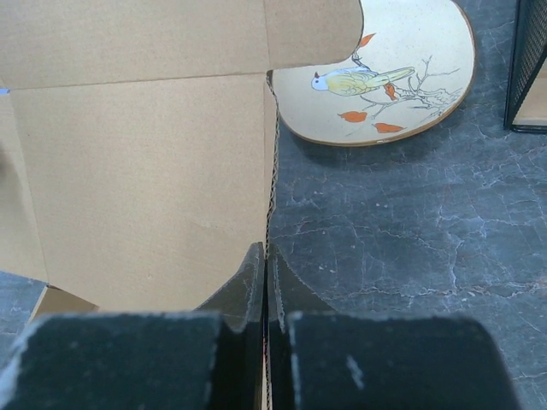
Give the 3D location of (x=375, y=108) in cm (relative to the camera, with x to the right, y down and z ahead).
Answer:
(10.3, -9.7, 33.0)

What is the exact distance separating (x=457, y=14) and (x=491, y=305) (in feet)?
0.87

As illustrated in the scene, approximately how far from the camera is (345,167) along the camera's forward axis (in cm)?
32.9

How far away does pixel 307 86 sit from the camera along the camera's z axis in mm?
366

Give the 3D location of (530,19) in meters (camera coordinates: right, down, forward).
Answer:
(0.221, -0.160, 0.284)

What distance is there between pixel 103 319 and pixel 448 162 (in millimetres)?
319

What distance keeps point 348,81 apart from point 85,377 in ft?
1.21

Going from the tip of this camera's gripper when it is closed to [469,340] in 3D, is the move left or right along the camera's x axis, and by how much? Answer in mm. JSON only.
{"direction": "right", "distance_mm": 21}

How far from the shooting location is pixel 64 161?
247 millimetres

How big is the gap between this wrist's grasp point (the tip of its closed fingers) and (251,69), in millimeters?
84

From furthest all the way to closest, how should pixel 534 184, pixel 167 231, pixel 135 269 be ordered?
pixel 534 184 → pixel 135 269 → pixel 167 231

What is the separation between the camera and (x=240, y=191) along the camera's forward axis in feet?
0.59

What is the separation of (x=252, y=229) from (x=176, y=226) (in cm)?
5.7

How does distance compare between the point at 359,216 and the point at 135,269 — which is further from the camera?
the point at 359,216

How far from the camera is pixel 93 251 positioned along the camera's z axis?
0.26 metres

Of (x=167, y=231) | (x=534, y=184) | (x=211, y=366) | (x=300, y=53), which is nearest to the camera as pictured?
(x=211, y=366)

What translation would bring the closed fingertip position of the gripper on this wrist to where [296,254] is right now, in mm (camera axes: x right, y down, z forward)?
(25, 24, 165)

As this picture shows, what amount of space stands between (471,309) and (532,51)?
0.648 feet

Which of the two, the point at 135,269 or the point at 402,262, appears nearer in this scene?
the point at 135,269

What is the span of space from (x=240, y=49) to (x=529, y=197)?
0.26m

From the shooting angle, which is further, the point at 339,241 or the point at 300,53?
the point at 339,241

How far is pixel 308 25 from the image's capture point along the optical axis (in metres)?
0.13

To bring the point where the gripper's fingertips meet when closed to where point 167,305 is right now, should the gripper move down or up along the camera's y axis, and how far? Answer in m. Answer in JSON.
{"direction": "down", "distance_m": 0.050}

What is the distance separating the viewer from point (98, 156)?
8.91 inches

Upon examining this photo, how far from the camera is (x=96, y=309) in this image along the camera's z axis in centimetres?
29.5

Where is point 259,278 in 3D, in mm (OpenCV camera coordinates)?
(-4, 22, 103)

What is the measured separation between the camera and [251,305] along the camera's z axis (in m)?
0.08
